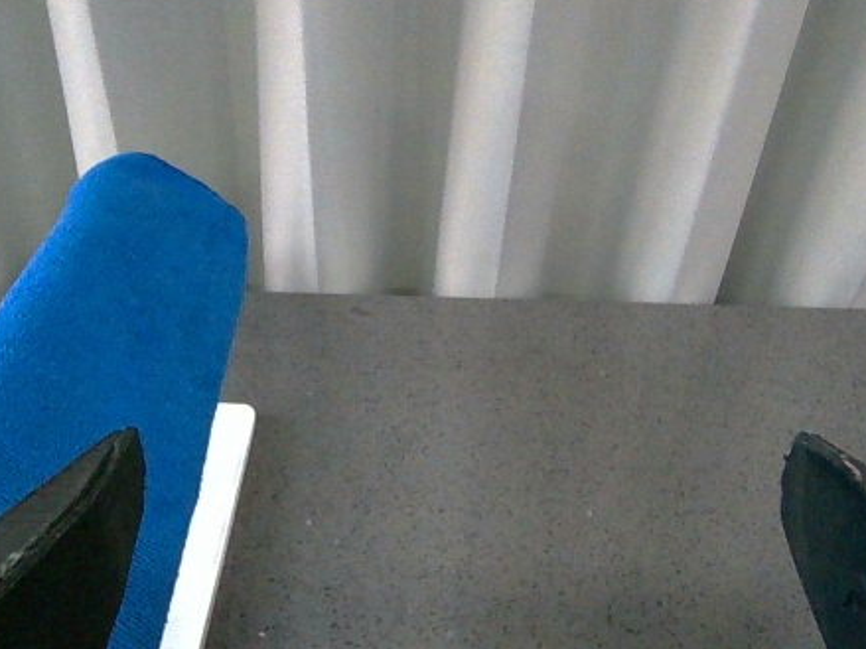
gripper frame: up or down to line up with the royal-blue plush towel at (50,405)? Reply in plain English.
To aim directly at the royal-blue plush towel at (50,405), the end effector must shift, in its own frame, down.
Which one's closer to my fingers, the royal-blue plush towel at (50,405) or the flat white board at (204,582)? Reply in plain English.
Comparing distances from the fingertips to the royal-blue plush towel at (50,405) and to the flat white board at (204,582), the shorter one belongs to the royal-blue plush towel.
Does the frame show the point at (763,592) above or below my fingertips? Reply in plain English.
In the frame, the point at (763,592) is below the fingertips.
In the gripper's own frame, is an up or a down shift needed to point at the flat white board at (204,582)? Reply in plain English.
In the gripper frame, pointing straight at the flat white board at (204,582) requires the gripper to move down.
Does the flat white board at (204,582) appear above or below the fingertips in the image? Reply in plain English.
In the image, the flat white board at (204,582) is below the fingertips.
